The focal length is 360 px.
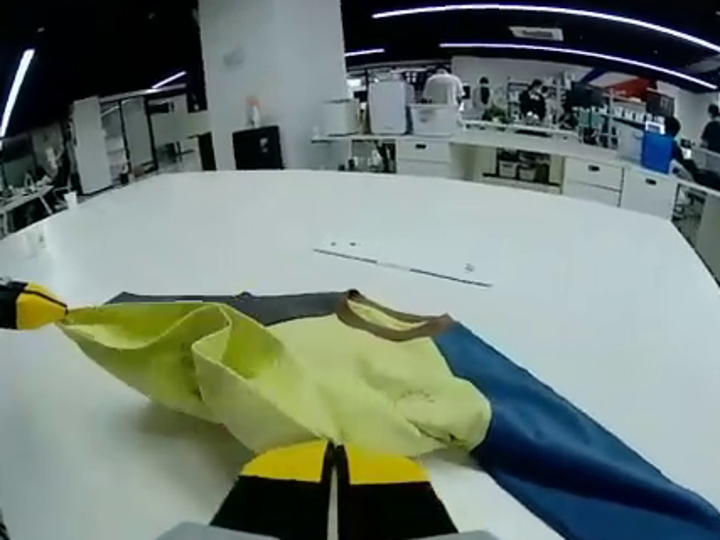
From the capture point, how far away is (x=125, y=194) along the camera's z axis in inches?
51.97

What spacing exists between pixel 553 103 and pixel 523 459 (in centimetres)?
596.0

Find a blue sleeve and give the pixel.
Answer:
(599, 493)

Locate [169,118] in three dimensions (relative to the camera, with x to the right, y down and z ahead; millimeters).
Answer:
(-3311, -2720, 5254)

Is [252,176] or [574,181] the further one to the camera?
[574,181]

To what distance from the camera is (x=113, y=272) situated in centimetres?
55.6

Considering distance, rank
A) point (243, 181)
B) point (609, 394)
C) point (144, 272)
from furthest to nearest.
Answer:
point (243, 181) → point (144, 272) → point (609, 394)

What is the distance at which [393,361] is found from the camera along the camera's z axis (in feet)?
1.071

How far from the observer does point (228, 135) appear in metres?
2.814

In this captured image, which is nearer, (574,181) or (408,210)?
(408,210)

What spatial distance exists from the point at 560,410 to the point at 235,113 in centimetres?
311.5

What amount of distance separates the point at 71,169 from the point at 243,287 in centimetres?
582.1

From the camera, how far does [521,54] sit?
4949 mm

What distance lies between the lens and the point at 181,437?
0.806 feet

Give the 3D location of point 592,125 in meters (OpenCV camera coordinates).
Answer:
(3.428, -2.081, 4.073)

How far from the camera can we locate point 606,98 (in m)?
4.036

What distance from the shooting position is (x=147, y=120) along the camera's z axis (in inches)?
197.81

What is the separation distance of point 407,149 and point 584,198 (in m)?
1.218
